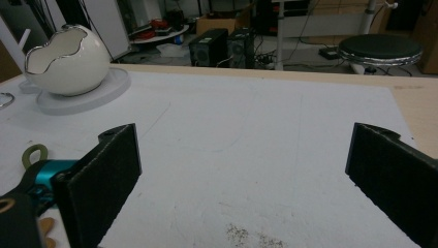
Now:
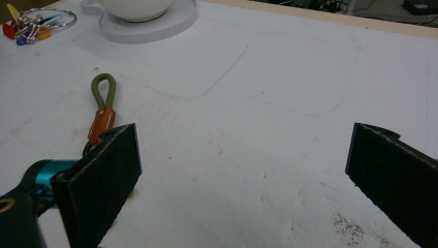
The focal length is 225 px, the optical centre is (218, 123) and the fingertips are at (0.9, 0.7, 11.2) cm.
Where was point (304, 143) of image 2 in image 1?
[208, 174]
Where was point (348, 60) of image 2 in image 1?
[247, 104]
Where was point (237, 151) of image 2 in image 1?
[153, 191]
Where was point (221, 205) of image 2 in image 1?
[137, 238]
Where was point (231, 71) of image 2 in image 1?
[155, 126]
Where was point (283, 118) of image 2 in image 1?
[193, 157]
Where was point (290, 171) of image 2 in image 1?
[196, 198]
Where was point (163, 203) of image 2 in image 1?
out of view
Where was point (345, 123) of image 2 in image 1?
[241, 153]
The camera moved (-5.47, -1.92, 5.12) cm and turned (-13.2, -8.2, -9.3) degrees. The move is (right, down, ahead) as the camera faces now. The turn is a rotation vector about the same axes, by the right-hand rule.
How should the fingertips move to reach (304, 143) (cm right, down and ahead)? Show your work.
Same point in image 1: (208, 174)
Lens distortion: small
Without the rotation = (208, 174) rotated by (13.2, 8.2, 9.3) degrees = (236, 122)
Parallax in x = 236 − 304 = -68 px
Pixels from centre = 236 − 218 = 18 px
Depth = (focal length × move right − pixels from centre × move ahead) / parallax = (225 × (-5.47) − 18 × 5.12) / (-68) = (-1230.75 − 92.16) / (-68) = -1322.91 / (-68) = 19.5 cm
Right of the camera = (x − centre x) × depth / focal length = (304 − 218) × 19.5 / 225 = 7.5 cm
Down from the camera = (y − centre y) × depth / focal length = (143 − 123) × 19.5 / 225 = 1.7 cm
From the fingertips = (right, down, depth) − fingertips = (7.5, 1.7, 19.5) − (0.9, 0.7, 11.2) = (6.6, 1.0, 8.3) cm
Is that point where the fingertips would close? no
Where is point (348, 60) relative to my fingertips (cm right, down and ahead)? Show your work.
Same point in image 1: (247, 104)
Lens distortion: small
Without the rotation = (247, 104) rotated by (13.2, 8.2, 9.3) degrees = (290, 57)
Parallax in x = 290 − 348 = -58 px
Pixels from centre = 290 − 218 = 72 px
Depth = (focal length × move right − pixels from centre × move ahead) / parallax = (225 × (-5.47) − 72 × 5.12) / (-58) = (-1230.75 − 368.64) / (-58) = -1599.39 / (-58) = 27.6 cm
Right of the camera ≈ 16.1 cm
Down from the camera ≈ -7.8 cm
From the fingertips = (right, down, depth) − fingertips = (16.1, -7.8, 27.6) − (0.9, 0.7, 11.2) = (15.2, -8.5, 16.4) cm
Is that point where the fingertips would close? no
